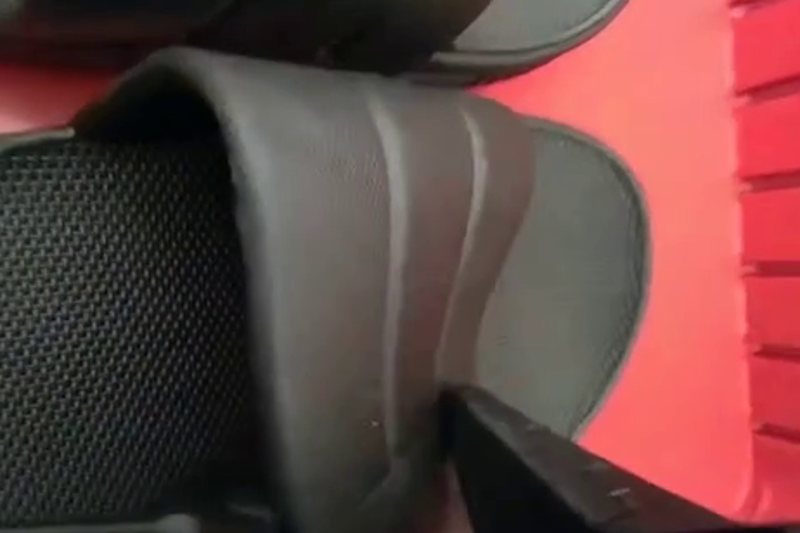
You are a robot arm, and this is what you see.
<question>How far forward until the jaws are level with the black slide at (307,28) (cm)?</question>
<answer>Approximately 1.6 centimeters.</answer>
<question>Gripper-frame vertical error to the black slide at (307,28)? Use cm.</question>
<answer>Move the gripper 6.8 centimeters up.</answer>
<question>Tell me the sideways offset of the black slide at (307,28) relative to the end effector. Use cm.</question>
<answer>Something like 1.5 centimeters left.</answer>
